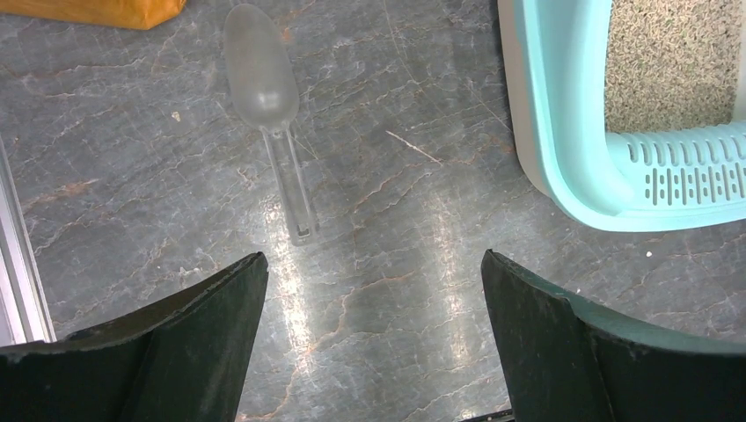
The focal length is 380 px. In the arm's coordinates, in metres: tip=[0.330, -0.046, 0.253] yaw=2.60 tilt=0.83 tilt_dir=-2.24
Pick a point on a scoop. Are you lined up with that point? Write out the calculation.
Scoop: at (265, 97)
Going straight down, the gripper lands at: (344, 216)
Offset right in the picture ≈ -0.070 m
Offset up in the picture ≈ 0.109 m
Picture right, in the arm's axes = (cos(yaw), sin(yaw)) = (cos(2.60), sin(2.60)) = (-0.857, 0.516)
Picture up, in the arm's axes = (-sin(yaw), cos(yaw)) = (-0.516, -0.857)
Move = offset right · picture right + offset up · picture up = -0.070 · (-0.857, 0.516) + 0.109 · (-0.516, -0.857) = (0.004, -0.130) m
Goal = tip + move = (0.330, -0.046) + (0.004, -0.130) = (0.334, -0.176) m
Length of the move = √(0.004² + (-0.130)²) = 0.130 m
Lined up (within 0.02 m)? 0.130 ≥ 0.02, so no
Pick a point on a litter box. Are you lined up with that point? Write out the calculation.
Litter box: at (654, 180)
Going straight down, the gripper lands at: (344, 216)
Offset right in the picture ≈ 0.257 m
Offset up in the picture ≈ 0.036 m
Picture right, in the arm's axes = (cos(yaw), sin(yaw)) = (cos(2.60), sin(2.60)) = (-0.857, 0.516)
Picture up, in the arm's axes = (-sin(yaw), cos(yaw)) = (-0.516, -0.857)
Move = offset right · picture right + offset up · picture up = 0.257 · (-0.857, 0.516) + 0.036 · (-0.516, -0.857) = (-0.239, 0.102) m
Goal = tip + move = (0.330, -0.046) + (-0.239, 0.102) = (0.091, 0.056) m
Length of the move = √((-0.239)² + 0.102²) = 0.260 m
Lined up (within 0.02 m)? 0.260 ≥ 0.02, so no
